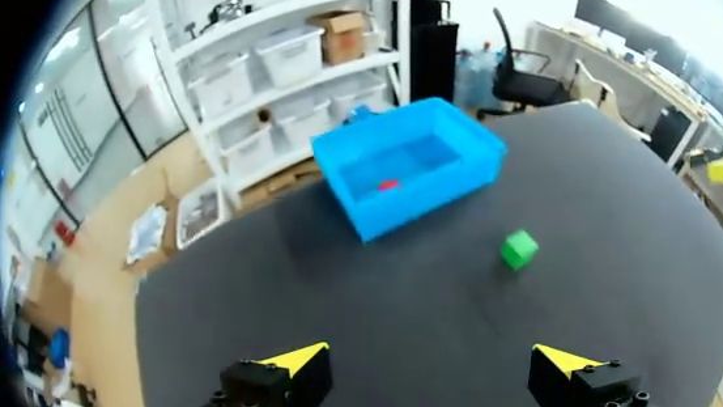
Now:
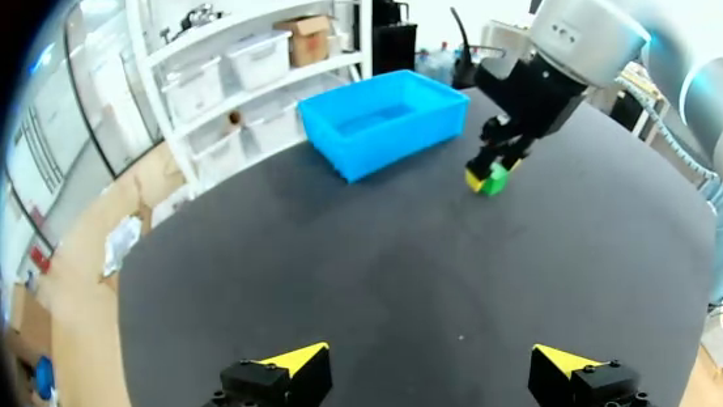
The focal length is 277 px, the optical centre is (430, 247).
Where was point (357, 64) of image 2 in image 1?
[395, 64]
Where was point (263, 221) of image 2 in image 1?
[275, 278]
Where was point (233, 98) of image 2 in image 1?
[263, 95]
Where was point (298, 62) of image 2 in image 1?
[332, 60]
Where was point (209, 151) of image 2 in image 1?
[238, 147]
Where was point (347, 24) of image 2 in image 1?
[384, 21]
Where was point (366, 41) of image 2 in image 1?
[404, 40]
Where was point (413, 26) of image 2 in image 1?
[455, 26]
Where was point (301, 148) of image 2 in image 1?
[319, 189]
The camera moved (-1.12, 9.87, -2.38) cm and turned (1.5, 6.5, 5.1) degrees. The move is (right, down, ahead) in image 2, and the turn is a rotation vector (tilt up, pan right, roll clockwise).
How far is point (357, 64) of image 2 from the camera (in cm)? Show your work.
In image 1: (395, 64)
Lens distortion: too large to triangulate
Depth by eye: about 137.4 cm
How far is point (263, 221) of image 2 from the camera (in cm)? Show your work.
In image 1: (275, 278)
Lens distortion: too large to triangulate
Depth by eye: about 30.8 cm
